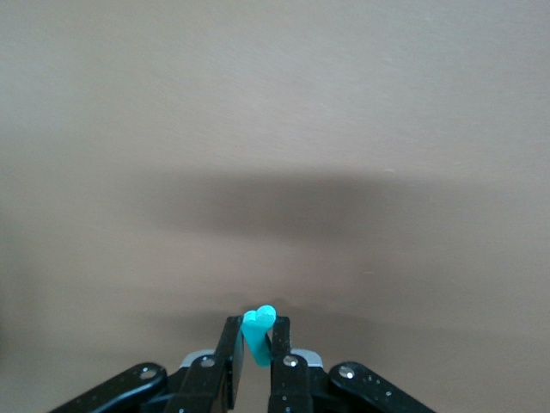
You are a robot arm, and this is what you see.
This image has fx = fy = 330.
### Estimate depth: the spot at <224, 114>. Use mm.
157 mm.

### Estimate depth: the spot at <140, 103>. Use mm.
159 mm.

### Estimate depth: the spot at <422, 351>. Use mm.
171 mm.

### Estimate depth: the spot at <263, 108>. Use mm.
155 mm.

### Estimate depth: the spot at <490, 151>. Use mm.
150 mm.

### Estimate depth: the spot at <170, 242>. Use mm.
171 mm.

